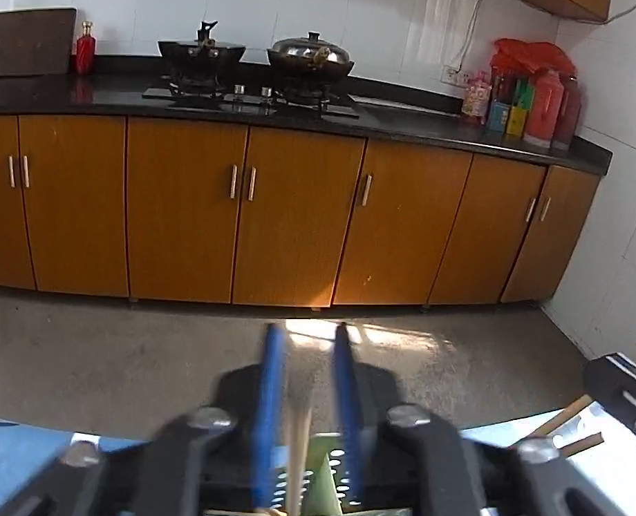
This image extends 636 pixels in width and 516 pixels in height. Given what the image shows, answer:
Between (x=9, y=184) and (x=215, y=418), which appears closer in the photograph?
(x=215, y=418)

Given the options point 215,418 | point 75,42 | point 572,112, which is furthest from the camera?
point 572,112

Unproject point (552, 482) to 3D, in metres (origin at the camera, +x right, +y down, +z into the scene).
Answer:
(0.043, 0.042, 0.061)

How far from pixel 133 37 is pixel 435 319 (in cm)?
176.4

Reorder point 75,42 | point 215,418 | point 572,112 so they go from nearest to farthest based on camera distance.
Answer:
point 215,418 < point 75,42 < point 572,112

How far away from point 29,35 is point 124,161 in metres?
0.874

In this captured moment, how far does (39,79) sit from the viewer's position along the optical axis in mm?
1330

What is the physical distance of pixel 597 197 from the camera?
5.381ft

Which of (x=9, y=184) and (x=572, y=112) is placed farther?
(x=572, y=112)

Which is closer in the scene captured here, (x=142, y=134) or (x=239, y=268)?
(x=142, y=134)

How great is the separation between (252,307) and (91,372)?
68.0 centimetres

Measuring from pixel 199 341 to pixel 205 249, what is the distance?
1.063ft

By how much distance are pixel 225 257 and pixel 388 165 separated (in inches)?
25.22

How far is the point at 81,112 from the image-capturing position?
1.089 meters

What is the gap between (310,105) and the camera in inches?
55.54

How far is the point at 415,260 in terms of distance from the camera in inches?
63.89

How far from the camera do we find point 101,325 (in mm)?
1378

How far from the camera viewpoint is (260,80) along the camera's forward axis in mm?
1465

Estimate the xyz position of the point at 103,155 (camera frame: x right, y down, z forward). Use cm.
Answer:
(-66.7, -31.4, 117.3)

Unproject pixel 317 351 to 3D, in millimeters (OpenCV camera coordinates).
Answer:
(0, 334, 1496)

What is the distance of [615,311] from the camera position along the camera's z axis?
152.4 centimetres

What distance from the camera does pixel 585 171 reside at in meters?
1.572

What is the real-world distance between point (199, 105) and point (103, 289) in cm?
75.4
